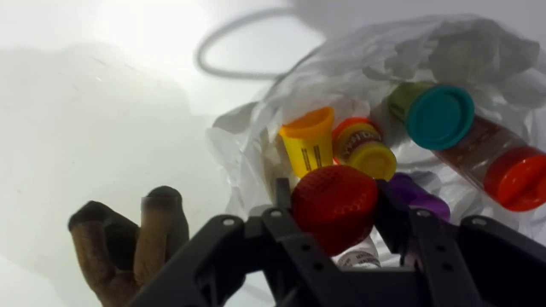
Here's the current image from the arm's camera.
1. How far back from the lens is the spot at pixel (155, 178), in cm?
Approx. 31.1 centimetres.
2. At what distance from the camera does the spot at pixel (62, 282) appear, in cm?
Approx. 36.1 centimetres.
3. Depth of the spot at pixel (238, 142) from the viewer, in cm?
Approx. 30.0 centimetres.
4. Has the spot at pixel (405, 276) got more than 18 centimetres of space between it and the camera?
No.
